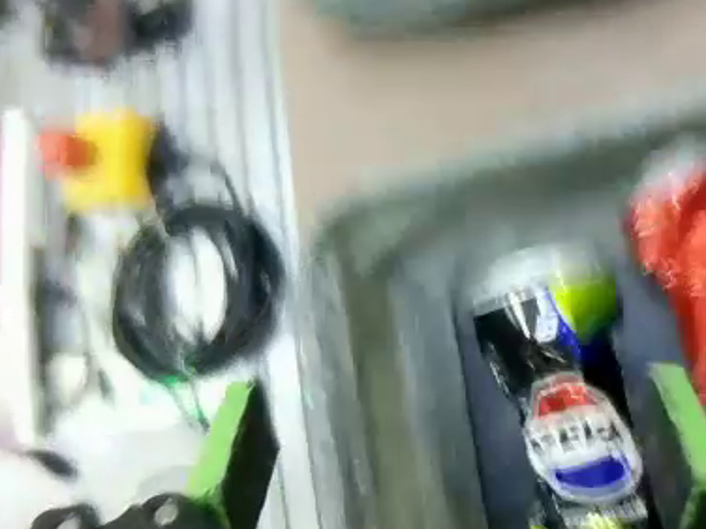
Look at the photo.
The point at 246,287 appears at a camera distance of 0.507 m.
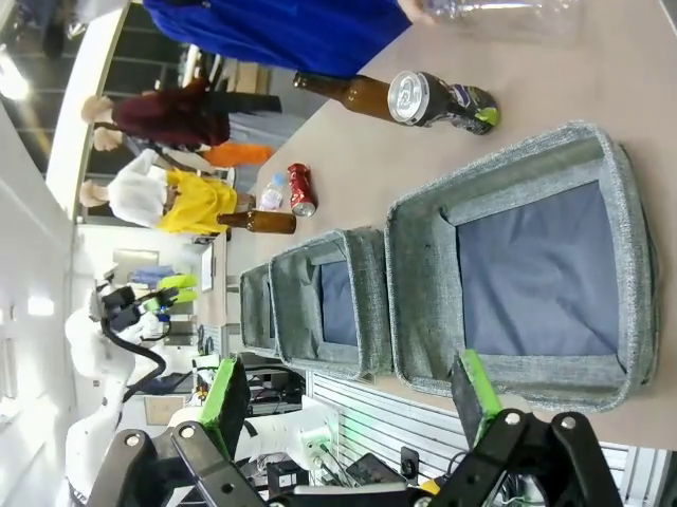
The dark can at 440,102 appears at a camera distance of 0.359 m.
